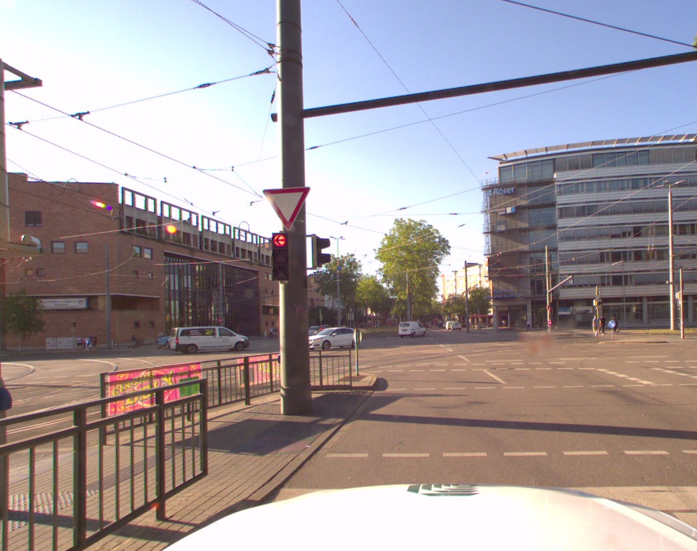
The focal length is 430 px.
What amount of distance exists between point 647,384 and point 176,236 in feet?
237

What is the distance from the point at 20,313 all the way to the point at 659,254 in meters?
78.3

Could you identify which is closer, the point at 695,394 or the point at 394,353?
the point at 695,394

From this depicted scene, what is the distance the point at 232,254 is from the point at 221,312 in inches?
874

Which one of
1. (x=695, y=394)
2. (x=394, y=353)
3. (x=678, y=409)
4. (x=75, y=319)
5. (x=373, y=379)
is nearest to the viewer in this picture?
(x=678, y=409)

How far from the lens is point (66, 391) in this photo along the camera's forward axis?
13668 mm

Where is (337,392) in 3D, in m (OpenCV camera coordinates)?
(-0.18, 2.60, 9.67)

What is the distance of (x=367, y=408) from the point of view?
7761 mm

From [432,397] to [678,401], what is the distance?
468 centimetres

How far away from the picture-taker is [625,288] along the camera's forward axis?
170ft

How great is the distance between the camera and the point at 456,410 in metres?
7.16

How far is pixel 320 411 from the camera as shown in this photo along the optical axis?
7640mm

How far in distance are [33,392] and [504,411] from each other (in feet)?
43.8

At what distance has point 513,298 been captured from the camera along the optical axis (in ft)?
196

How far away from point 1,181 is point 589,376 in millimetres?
11625

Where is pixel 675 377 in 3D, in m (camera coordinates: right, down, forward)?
(8.55, 2.57, 9.60)

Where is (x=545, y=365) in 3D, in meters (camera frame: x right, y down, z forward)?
(6.75, 3.00, 13.49)

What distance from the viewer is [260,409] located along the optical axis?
27.0 feet

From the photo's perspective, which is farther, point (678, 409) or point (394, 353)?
point (394, 353)

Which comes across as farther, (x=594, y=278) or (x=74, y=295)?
(x=74, y=295)

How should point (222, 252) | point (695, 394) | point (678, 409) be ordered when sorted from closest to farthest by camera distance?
point (678, 409) < point (695, 394) < point (222, 252)

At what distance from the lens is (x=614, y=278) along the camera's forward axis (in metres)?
57.9

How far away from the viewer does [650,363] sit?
12.7 meters
